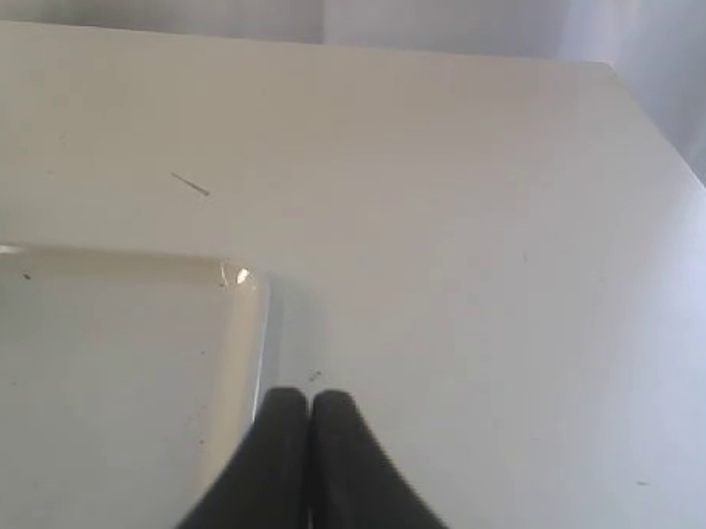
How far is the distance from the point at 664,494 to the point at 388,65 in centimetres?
44.1

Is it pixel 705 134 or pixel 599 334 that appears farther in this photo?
pixel 705 134

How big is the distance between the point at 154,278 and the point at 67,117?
0.201m

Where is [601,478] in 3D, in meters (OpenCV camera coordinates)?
(0.102, 0.088, 0.329)

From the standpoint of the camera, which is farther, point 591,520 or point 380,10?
point 380,10

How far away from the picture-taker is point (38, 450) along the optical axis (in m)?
0.306

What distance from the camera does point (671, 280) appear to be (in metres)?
0.448

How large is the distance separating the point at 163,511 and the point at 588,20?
0.593 meters

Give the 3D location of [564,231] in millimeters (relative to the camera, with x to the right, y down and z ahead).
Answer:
(128, -20, 478)

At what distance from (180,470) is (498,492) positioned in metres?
0.127

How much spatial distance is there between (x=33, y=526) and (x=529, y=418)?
8.25 inches

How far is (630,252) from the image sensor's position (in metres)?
0.467

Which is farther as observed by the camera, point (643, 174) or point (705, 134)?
point (705, 134)

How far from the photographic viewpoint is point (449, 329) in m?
0.393

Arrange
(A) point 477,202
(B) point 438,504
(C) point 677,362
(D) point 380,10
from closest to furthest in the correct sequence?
1. (B) point 438,504
2. (C) point 677,362
3. (A) point 477,202
4. (D) point 380,10

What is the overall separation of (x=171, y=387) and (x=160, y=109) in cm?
28.1

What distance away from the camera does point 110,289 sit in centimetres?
38.9

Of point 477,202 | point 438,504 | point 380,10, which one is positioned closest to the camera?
point 438,504

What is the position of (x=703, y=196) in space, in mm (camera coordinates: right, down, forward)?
(234, -46, 531)

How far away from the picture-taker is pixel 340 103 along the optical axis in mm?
595

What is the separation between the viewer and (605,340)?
0.399 m

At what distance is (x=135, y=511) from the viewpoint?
0.287 m

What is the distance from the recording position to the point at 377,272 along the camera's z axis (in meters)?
0.425
